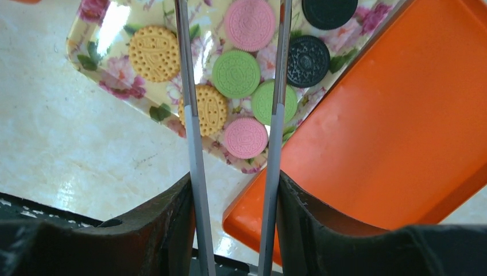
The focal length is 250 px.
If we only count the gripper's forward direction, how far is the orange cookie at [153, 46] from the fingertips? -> 12.1 centimetres
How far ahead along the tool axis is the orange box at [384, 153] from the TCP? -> 8.1 centimetres
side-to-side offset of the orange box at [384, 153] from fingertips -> right 15.7 centimetres
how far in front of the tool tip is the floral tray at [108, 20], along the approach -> 14.1 centimetres
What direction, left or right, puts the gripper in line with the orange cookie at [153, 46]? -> left
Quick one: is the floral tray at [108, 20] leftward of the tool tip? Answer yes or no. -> yes
